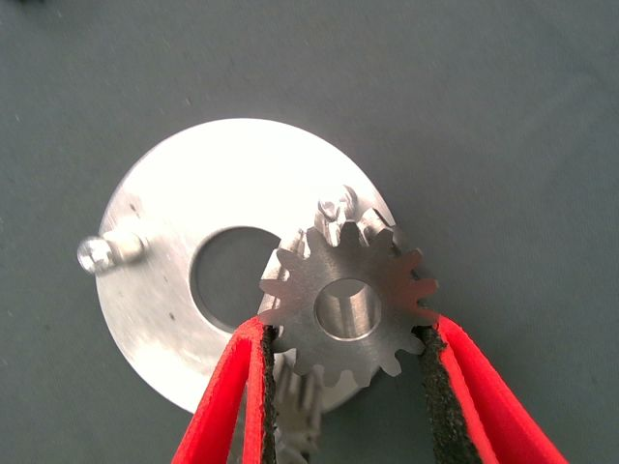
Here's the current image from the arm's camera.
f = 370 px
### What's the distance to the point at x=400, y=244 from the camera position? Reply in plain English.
The camera is 83 mm from the point at x=400, y=244.

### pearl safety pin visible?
no

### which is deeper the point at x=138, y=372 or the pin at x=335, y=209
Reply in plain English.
That would be the point at x=138, y=372.

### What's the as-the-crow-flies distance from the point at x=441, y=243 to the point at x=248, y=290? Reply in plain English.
It comes to 90 mm.

